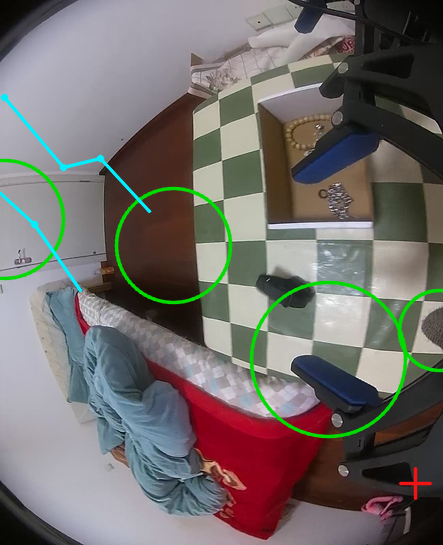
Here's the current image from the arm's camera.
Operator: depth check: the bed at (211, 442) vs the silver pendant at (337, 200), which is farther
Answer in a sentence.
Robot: The farther one is the bed.
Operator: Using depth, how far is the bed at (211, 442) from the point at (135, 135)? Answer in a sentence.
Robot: It comes to 72.0 in.
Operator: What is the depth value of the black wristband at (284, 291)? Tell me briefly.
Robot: Approximately 10.2 in.
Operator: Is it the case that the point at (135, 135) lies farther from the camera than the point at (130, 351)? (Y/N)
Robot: Y
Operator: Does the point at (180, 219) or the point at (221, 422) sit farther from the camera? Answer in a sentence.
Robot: I think the point at (180, 219).
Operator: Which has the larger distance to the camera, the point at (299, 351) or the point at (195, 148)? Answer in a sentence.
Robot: That's the point at (195, 148).
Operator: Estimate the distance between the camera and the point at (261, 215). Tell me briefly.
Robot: 12.5 in.
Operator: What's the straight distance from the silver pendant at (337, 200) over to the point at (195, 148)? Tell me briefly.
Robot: About 12.0 in.
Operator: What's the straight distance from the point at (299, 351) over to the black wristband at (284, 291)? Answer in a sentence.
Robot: They're about 4.8 in apart.
